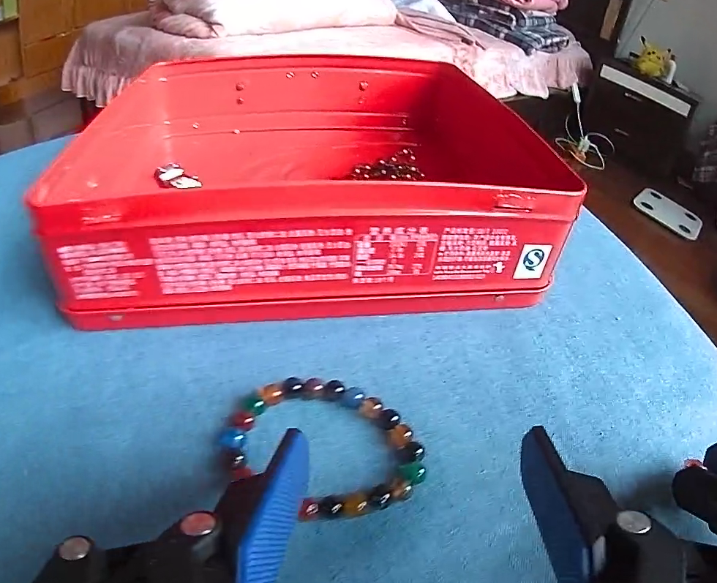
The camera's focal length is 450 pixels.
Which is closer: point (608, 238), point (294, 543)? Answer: Point (294, 543)
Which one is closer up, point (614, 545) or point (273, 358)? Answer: Point (614, 545)
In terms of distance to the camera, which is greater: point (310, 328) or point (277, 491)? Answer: Point (310, 328)
